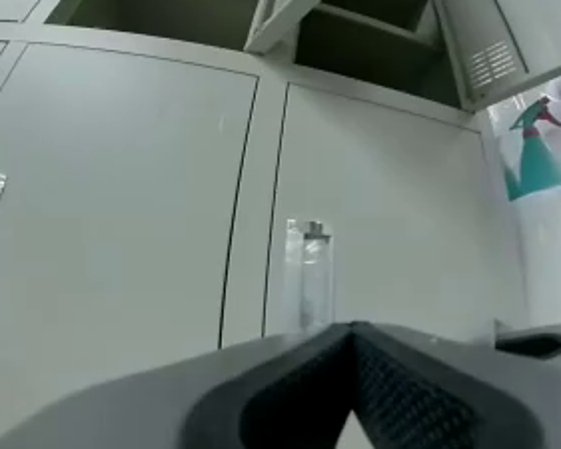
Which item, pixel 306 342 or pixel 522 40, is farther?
pixel 522 40

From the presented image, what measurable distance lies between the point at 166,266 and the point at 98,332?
0.071 meters

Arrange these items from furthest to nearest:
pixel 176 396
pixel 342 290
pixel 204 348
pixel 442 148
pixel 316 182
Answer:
pixel 442 148
pixel 316 182
pixel 342 290
pixel 204 348
pixel 176 396

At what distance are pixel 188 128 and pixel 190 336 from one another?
174 millimetres

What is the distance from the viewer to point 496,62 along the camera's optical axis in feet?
1.003

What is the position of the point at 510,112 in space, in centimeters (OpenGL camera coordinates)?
(43.2, 20.8, -43.9)

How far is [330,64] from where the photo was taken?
0.521 m

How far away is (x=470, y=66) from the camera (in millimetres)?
346

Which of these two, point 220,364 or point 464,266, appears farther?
point 464,266

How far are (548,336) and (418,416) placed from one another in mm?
224

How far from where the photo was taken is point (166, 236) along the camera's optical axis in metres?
0.241

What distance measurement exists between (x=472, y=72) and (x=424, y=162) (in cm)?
19.6

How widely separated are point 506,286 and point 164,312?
0.337 metres

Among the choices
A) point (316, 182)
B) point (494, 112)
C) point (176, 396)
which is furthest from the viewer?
point (494, 112)

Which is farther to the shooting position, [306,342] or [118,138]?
[118,138]

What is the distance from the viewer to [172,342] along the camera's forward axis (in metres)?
0.223

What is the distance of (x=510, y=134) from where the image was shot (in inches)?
16.97

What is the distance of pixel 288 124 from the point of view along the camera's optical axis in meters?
0.284

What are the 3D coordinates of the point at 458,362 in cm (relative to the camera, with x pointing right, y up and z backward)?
(4.7, -4.0, -7.2)

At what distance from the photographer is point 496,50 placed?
1.006 feet

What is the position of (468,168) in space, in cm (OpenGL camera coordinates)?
(22.3, 6.4, -30.9)

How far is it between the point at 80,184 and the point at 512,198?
0.569 m

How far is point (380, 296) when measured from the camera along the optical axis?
255 mm
